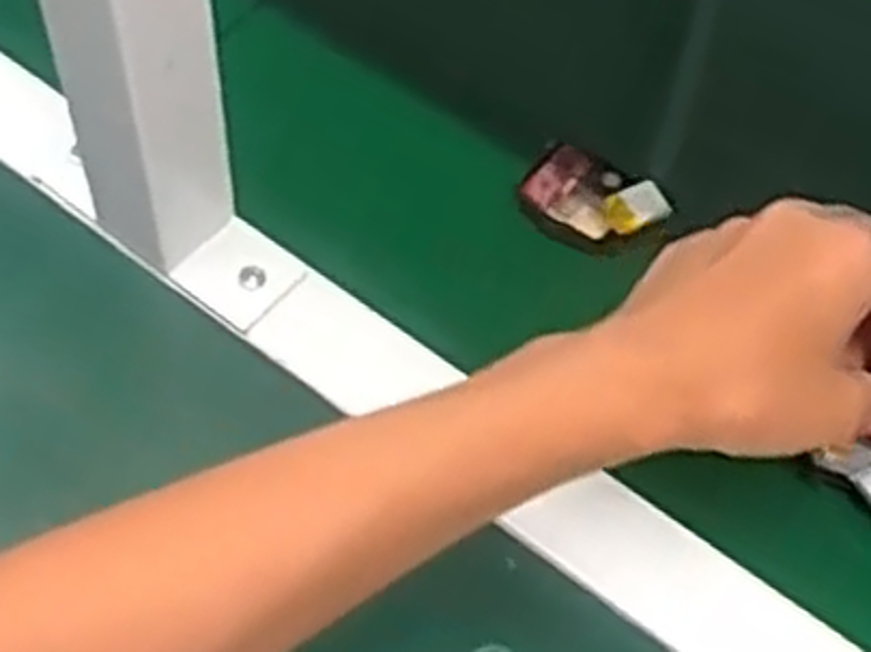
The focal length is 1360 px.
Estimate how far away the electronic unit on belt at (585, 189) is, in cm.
53.3
